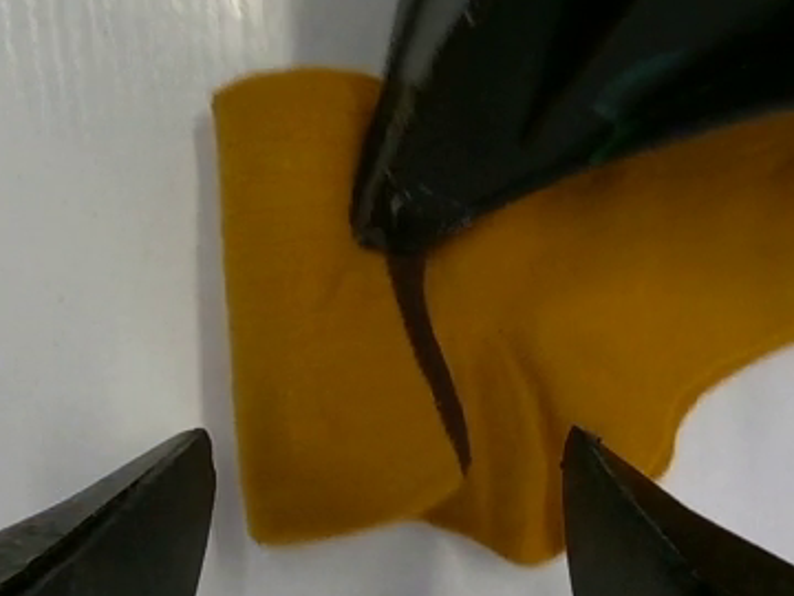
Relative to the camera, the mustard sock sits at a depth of 19.1 centimetres.
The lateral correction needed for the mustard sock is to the right.
